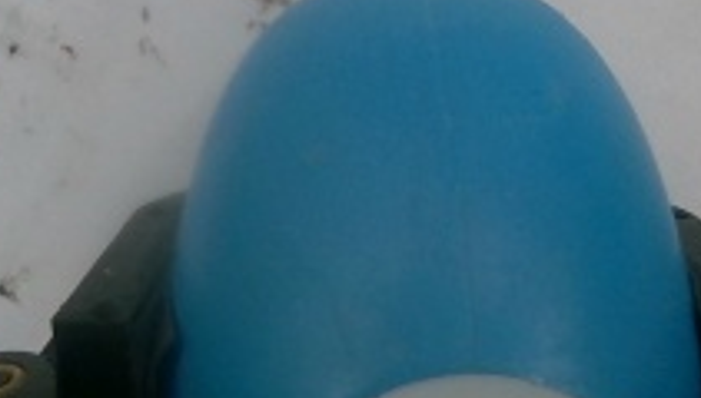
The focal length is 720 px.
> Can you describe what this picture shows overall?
A smooth, rounded blue object fills most of the view, with a pale shape partly visible at the bottom edge. Dark parts, probably the gripper's, sit on either side of it. The background is a whitish surface with scattered dark specks.
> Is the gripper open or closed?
It looks open, with its dark parts apart on either side of the blue object.
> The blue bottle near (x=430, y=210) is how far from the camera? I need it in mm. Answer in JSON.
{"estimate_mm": 78}
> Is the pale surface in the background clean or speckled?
It is speckled with small dark marks.
